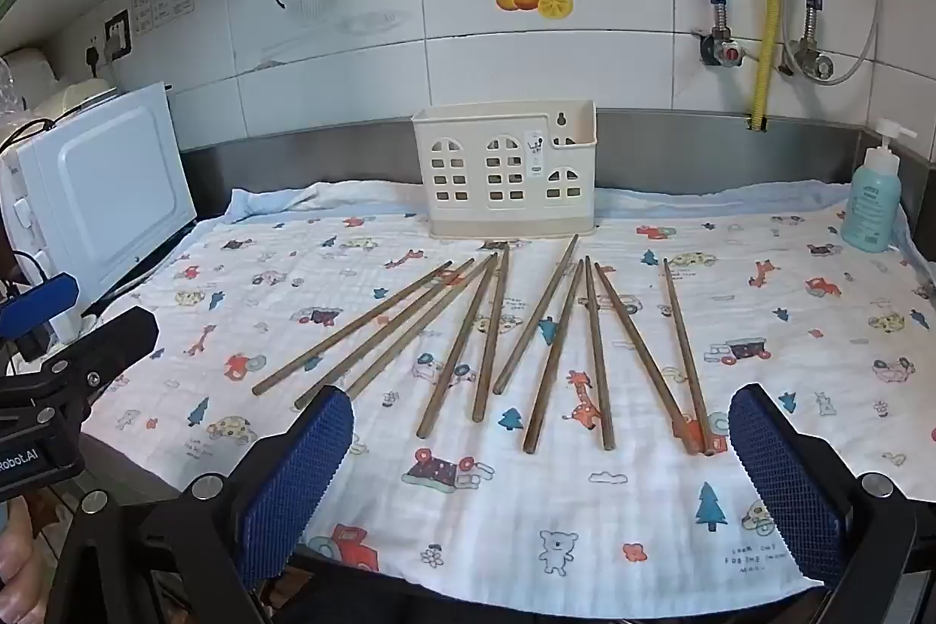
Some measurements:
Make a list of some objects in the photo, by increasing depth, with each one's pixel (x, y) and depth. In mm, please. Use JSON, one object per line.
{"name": "teal soap bottle", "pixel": [873, 201], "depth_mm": 441}
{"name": "beige plastic basket", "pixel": [504, 170], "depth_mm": 485}

